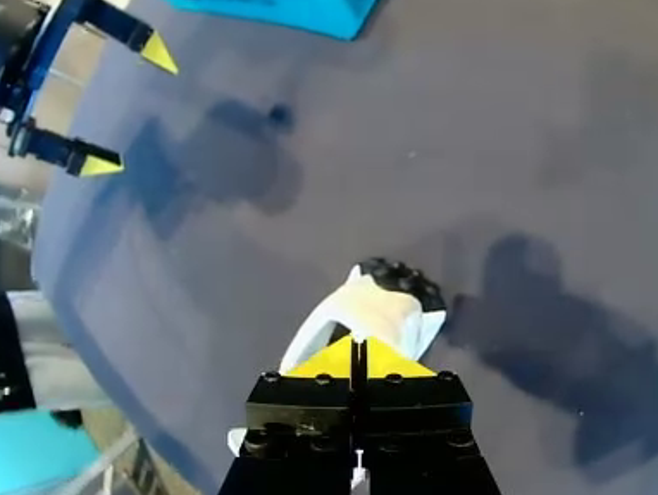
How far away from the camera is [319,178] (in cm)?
36.0

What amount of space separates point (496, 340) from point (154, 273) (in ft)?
1.388

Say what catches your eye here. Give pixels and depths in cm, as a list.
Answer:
- shoe [371, 295]: 23.5 cm

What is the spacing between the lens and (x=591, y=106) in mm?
253

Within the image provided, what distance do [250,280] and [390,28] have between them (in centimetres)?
31.3

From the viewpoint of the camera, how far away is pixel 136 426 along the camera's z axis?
485 mm

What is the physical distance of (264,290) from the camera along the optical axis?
384 millimetres

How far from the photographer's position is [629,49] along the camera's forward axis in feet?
0.750

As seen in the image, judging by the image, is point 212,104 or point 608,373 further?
point 212,104

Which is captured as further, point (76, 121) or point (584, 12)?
point (76, 121)

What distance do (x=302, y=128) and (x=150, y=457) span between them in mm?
2032

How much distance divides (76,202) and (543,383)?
763 mm

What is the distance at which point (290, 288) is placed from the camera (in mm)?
371

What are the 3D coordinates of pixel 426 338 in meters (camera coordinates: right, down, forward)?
(0.082, 0.080, 0.299)

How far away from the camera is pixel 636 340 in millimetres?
235

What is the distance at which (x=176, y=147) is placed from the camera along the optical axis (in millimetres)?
449

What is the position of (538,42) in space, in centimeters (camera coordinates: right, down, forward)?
(20.4, -19.8, 27.1)

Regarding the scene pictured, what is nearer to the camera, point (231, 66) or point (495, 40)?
point (495, 40)
